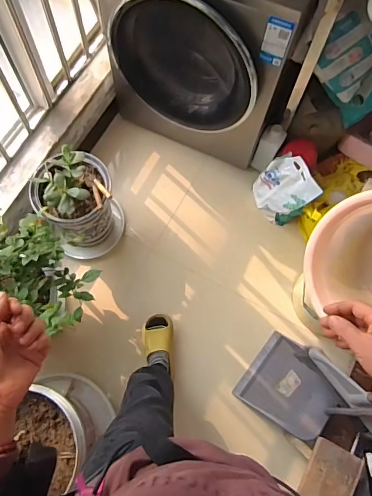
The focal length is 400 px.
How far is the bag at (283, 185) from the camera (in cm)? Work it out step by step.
Opposite edges: (258, 208), (306, 164)
Physical size ≈ 22.9 cm
Apparent size = √((306 − 258)² + (208 − 164)²) = 65 px
Depth = focal length × physical size / apparent size = 400 × 22.9 / 65 = 140.9 cm
